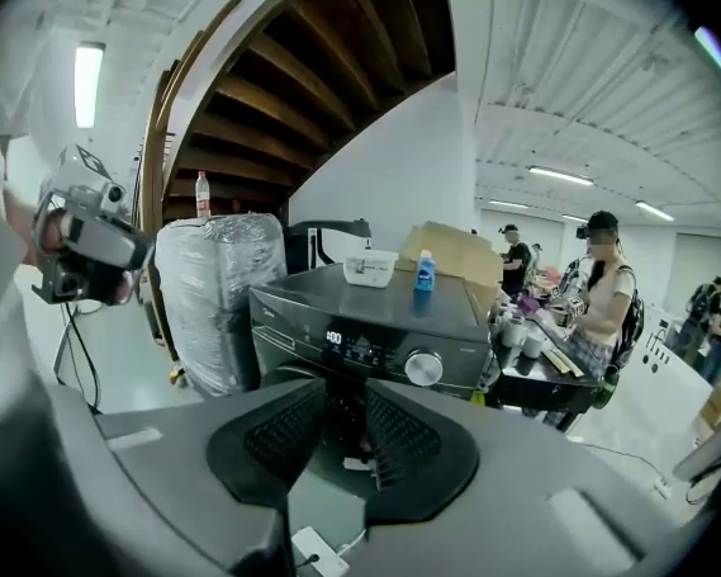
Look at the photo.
Ranking the shiny metallic dial at (422,368) and the surface at (382,138) by depth, the farther comes out as the surface at (382,138).
Relative to the camera, the surface at (248,252) sits at a depth of 765 mm.
The black washing machine at (317,303) lies at roughly 416 mm from the camera.
